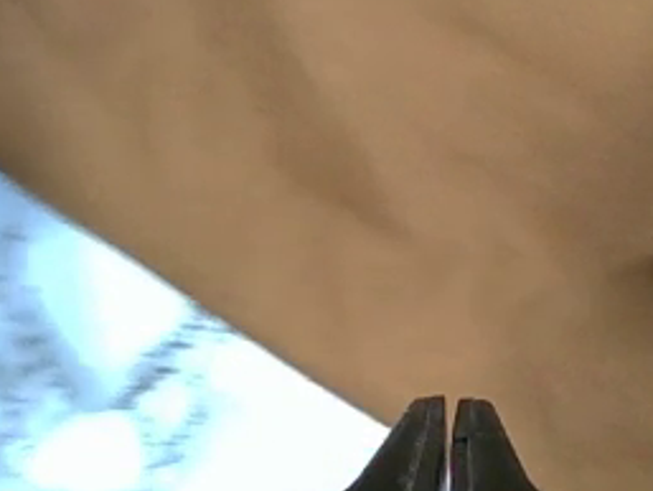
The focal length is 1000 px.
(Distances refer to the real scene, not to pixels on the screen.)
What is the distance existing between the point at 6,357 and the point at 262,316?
117 mm

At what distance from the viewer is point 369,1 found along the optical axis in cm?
16.3

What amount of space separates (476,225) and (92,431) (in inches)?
6.45

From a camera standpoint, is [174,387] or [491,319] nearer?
[491,319]

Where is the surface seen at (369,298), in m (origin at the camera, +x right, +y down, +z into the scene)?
(0.009, 0.010, 0.195)

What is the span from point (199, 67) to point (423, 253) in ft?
0.18

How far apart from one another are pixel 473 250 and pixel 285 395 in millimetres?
73

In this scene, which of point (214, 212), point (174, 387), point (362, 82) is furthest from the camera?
point (174, 387)

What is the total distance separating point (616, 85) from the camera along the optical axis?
0.14 m

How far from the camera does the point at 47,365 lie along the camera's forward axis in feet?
0.96

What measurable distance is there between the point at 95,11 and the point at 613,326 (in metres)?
0.12

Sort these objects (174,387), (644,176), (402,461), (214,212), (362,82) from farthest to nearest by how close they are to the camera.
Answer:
(174,387), (214,212), (362,82), (644,176), (402,461)

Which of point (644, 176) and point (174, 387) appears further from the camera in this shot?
point (174, 387)

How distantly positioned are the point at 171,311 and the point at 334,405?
4.7cm

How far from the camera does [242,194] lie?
205mm

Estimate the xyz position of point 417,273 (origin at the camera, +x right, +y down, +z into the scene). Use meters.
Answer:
(0.017, 0.005, 0.184)

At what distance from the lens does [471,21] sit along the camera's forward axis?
0.15 meters

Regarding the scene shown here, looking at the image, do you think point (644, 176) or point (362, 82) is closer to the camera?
point (644, 176)

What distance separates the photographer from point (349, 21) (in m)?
0.17

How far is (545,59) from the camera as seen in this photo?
0.482 ft

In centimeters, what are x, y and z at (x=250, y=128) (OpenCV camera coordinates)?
(-1.4, -2.2, 19.4)

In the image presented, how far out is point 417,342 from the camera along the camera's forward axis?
7.59 inches

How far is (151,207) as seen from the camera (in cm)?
22.5
